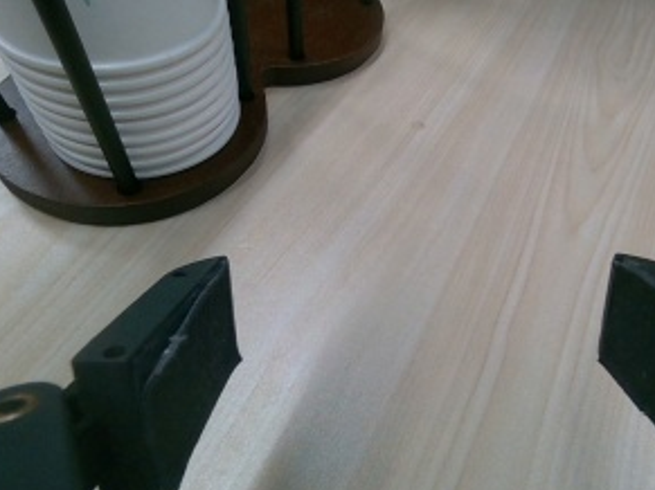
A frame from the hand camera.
Under 260 mm from the camera, the surface at (106, 295)?
[A] No
[B] Yes
[B]
Would the surface at (226, 291) be farther from the viewpoint than the surface at (302, 412)?
[A] No
[B] Yes
[A]
Tell me the distance from the camera to the surface at (334, 84).
[A] 421 mm
[B] 238 mm
[B]
